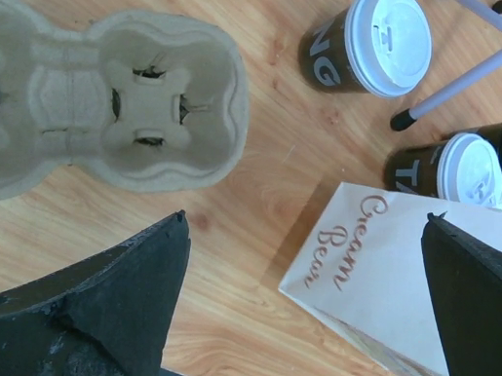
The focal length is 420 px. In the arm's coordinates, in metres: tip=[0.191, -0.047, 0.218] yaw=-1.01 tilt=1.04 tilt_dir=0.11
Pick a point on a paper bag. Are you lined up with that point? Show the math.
Paper bag: at (354, 281)
Going straight down, the gripper lands at: (137, 195)
Offset right in the image ≈ 0.130 m
Offset up in the image ≈ -0.063 m
Image right, in the arm's axes = (cos(yaw), sin(yaw)) = (cos(-1.01), sin(-1.01)) = (0.532, -0.847)
Image up, in the arm's axes = (-sin(yaw), cos(yaw)) = (0.847, 0.532)
Move = offset right · image right + offset up · image up = 0.130 · (0.532, -0.847) + (-0.063) · (0.847, 0.532) = (0.016, -0.144) m
Goal = tip + move = (0.191, -0.047) + (0.016, -0.144) = (0.207, -0.191) m
Length of the move = √(0.016² + (-0.144)²) = 0.145 m
Lined up (within 0.02 m)? 0.145 ≥ 0.02, so no
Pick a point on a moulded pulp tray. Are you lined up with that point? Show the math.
Moulded pulp tray: at (23, 97)
Going straight down, the gripper lands at: (137, 195)
Offset right in the image ≈ -0.076 m
Offset up in the image ≈ 0.055 m
Image right, in the arm's axes = (cos(yaw), sin(yaw)) = (cos(-1.01), sin(-1.01)) = (0.532, -0.847)
Image up, in the arm's axes = (-sin(yaw), cos(yaw)) = (0.847, 0.532)
Move = offset right · image right + offset up · image up = -0.076 · (0.532, -0.847) + 0.055 · (0.847, 0.532) = (0.006, 0.094) m
Goal = tip + move = (0.191, -0.047) + (0.006, 0.094) = (0.197, 0.047) m
Length of the move = √(0.006² + 0.094²) = 0.094 m
Lined up (within 0.02 m)? 0.094 ≥ 0.02, so no
